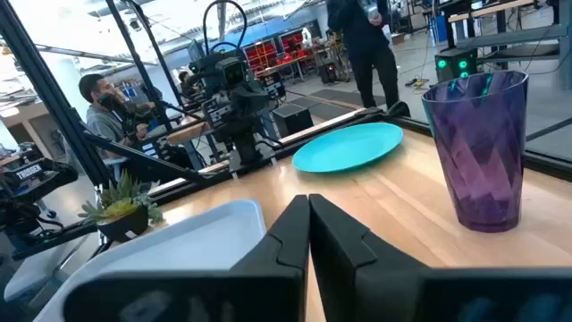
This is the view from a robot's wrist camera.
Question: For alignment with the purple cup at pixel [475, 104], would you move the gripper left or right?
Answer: right

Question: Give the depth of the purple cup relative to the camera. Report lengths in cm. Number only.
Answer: 25.5

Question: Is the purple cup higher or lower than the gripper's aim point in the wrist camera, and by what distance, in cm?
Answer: up: 1.3

